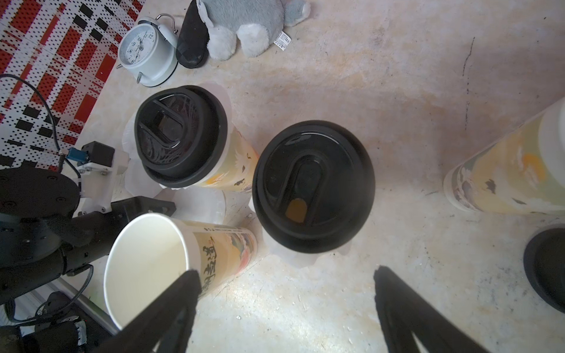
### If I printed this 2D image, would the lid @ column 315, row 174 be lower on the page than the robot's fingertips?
No.

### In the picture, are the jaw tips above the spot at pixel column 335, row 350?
Yes.

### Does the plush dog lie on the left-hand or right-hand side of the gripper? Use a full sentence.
With the gripper as reference, the plush dog sits to the left.

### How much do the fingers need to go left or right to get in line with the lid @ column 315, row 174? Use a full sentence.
Measured left/right from the fingertips, the lid @ column 315, row 174 sits 0.8 in to the right.

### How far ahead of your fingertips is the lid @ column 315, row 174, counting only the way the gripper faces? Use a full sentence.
The forward offset of the lid @ column 315, row 174 from the gripper's fingertips along the tool axis is 2.2 in.

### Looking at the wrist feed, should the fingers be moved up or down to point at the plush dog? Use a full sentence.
For pointing at the plush dog, the required shift in the wrist image is up.

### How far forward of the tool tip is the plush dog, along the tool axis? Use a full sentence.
Only counting the approach direction, the plush dog is forward of the fingertip plane by 14.0 in.

